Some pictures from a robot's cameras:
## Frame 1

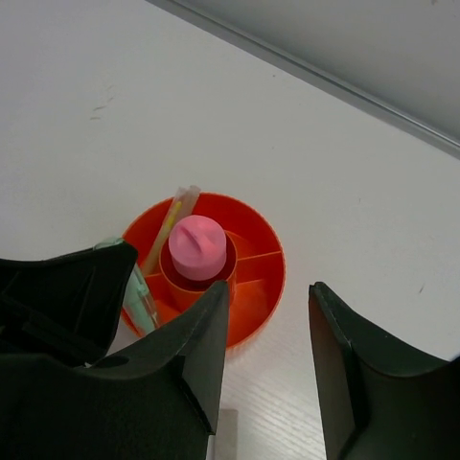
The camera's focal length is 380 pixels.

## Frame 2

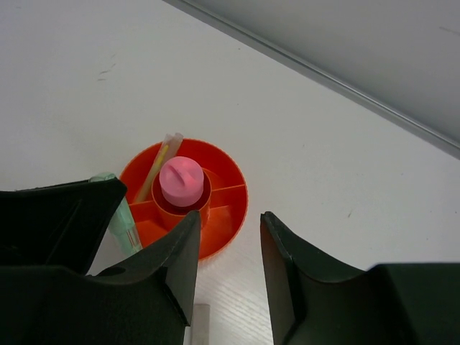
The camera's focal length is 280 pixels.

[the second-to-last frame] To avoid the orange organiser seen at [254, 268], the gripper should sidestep right.
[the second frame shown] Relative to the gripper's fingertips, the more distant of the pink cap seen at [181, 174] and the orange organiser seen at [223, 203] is the orange organiser.
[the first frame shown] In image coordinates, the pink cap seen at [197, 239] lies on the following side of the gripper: left.
